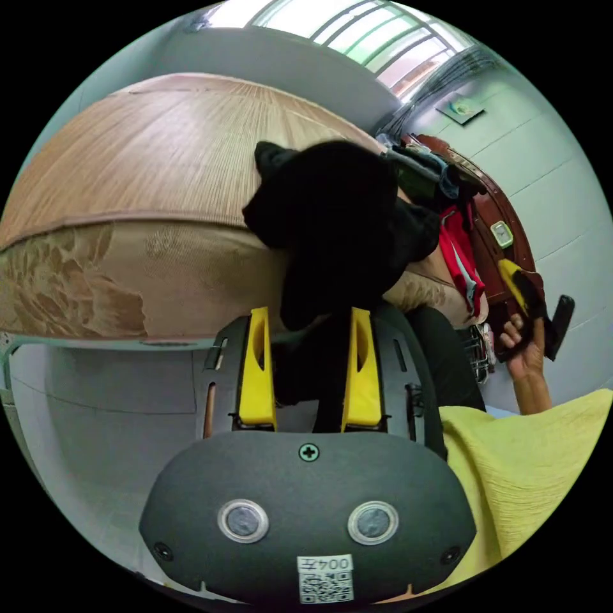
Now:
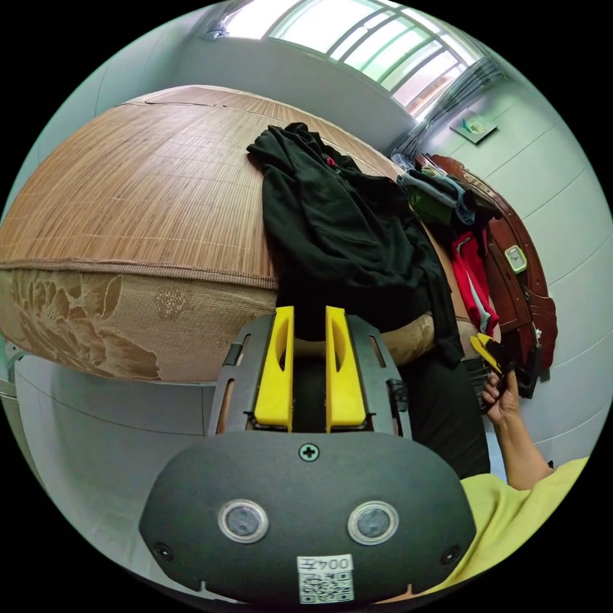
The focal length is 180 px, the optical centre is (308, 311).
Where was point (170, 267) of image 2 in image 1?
[159, 211]
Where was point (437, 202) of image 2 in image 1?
[420, 176]
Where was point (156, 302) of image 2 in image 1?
[145, 243]
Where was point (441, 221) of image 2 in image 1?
[425, 195]
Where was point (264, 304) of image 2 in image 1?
[248, 242]
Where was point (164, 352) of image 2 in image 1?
[150, 296]
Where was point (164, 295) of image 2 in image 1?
[153, 235]
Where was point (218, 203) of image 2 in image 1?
[204, 164]
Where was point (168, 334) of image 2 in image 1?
[154, 273]
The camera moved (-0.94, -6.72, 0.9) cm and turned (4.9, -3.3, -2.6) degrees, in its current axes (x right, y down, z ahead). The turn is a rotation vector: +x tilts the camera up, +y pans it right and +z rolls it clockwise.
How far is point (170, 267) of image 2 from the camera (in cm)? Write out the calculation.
In image 1: (159, 211)
Lens distortion: too large to triangulate
Depth by eye ≈ 17.0 cm
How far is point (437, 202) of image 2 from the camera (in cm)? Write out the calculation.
In image 1: (420, 176)
Lens distortion: too large to triangulate
Depth by eye ≈ 77.7 cm
